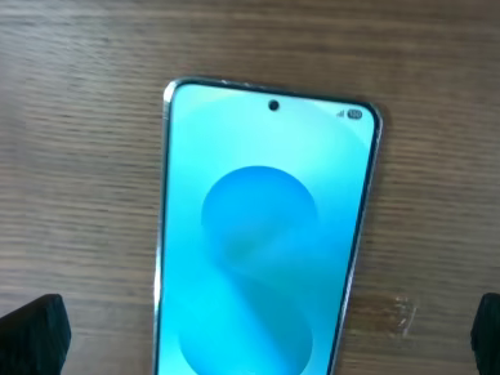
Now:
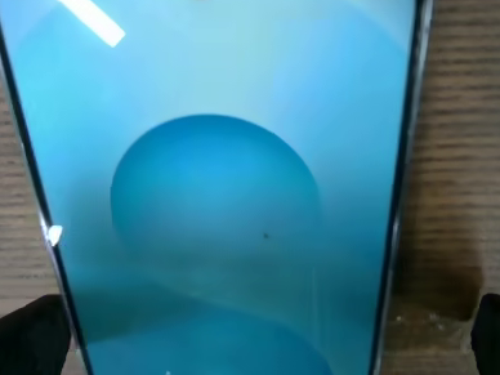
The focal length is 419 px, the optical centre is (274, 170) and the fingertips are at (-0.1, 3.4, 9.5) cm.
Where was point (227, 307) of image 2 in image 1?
[252, 279]
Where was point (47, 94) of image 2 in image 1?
[186, 147]
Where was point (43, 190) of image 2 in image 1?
[167, 199]
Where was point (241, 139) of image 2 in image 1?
[281, 181]
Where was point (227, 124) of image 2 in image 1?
[274, 172]
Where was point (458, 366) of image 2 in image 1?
[401, 347]
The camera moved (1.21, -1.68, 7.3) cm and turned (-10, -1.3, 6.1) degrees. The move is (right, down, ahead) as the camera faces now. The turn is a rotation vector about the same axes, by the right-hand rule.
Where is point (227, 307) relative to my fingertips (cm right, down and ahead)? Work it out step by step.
Match in image 1: (252, 279)
Lens distortion: small
Without the rotation = (252, 279) rotated by (10, 1.3, -6.1) degrees = (270, 205)
Parallax in y = 205 - 307 = -102 px
Pixels from centre = 205 - 170 = 35 px
Depth = (focal length * move down - pixels from centre * move ahead) / parallax = (419 * (-1.68) - 35 * 7.3) / (-102) = (-703.92 - 255.5) / (-102) = -959.42 / (-102) = 9.4 cm
Right of the camera = (x - centre x) * depth / focal length = (227 - 274) * 9.4 / 419 = -1.1 cm
Down from the camera = (y - centre y) * depth / focal length = (307 - 170) * 9.4 / 419 = 3.1 cm
Offset = (right, down, depth) - fingertips = (-1.1, 3.1, 9.4) - (-0.1, 3.4, 9.5) = (-1.0, -0.3, -0.1) cm
Would the fingertips close on that exact spot? yes
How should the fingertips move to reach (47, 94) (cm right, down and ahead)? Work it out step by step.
Match in image 1: (186, 147)
Lens distortion: small
Without the rotation = (186, 147) rotated by (10, 1.3, -6.1) degrees = (188, 82)
Parallax in x = 188 - 47 = 141 px
Pixels from centre = 188 - 274 = -86 px
Depth = (focal length * move right - pixels from centre * move ahead) / parallax = (419 * 1.21 - (-86) * 7.3) / 141 = (506.99 - (-627.8)) / 141 = 1134.79 / 141 = 8.0 cm
Right of the camera = (x - centre x) * depth / focal length = (47 - 274) * 8.0 / 419 = -4.3 cm
Down from the camera = (y - centre y) * depth / focal length = (94 - 170) * 8.0 / 419 = -1.5 cm
Offset = (right, down, depth) - fingertips = (-4.3, -1.5, 8.0) - (-0.1, 3.4, 9.5) = (-4.2, -4.9, -1.5) cm
Would the fingertips close on that exact spot? no
